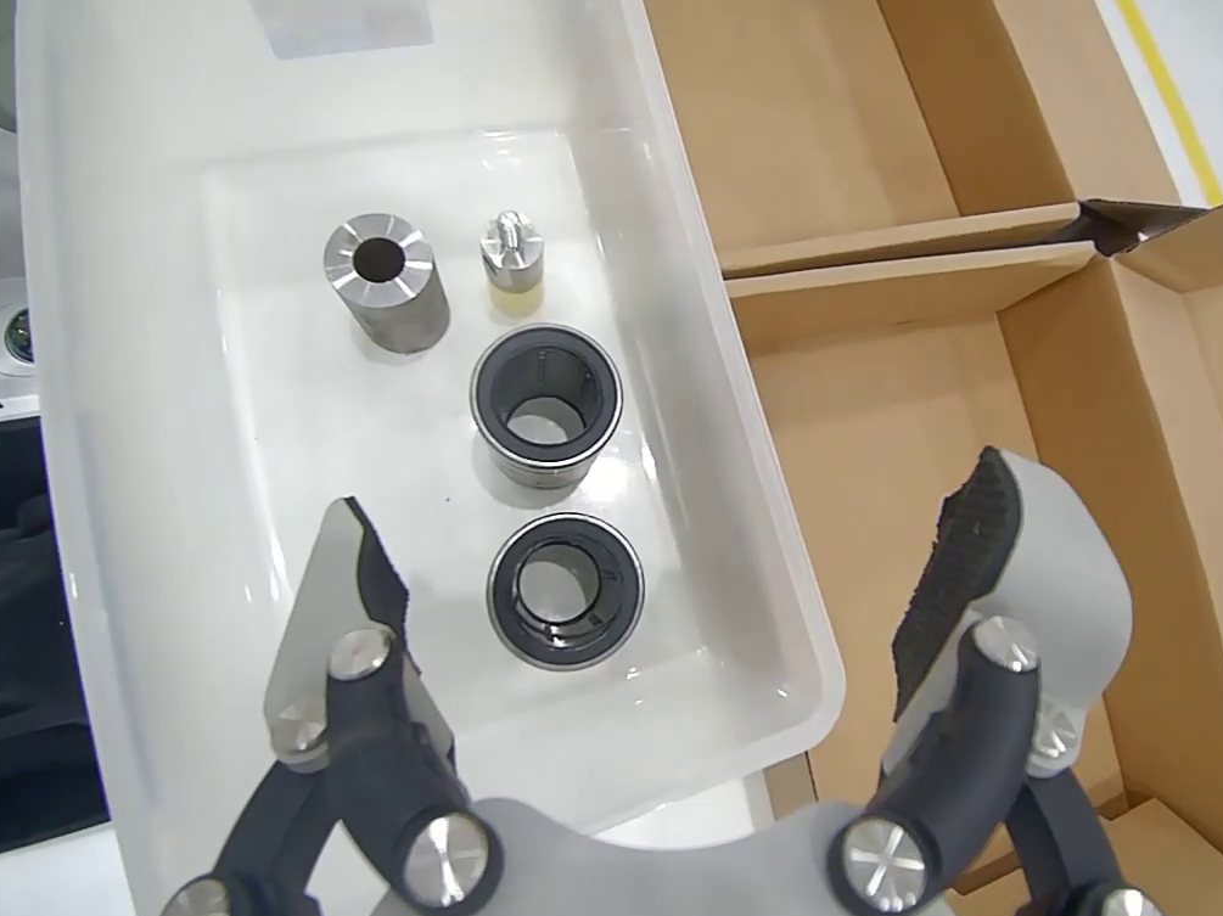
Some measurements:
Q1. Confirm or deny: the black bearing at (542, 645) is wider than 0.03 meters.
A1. yes

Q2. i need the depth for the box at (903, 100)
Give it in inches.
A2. 13.7 inches, roughly.

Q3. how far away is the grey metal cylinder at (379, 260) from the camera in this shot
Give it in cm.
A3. Looks like 21.7 centimeters.

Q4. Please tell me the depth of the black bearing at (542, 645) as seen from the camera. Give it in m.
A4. Approximately 0.192 meters.

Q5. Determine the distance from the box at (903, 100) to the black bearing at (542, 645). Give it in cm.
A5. The distance is about 36.9 centimeters.

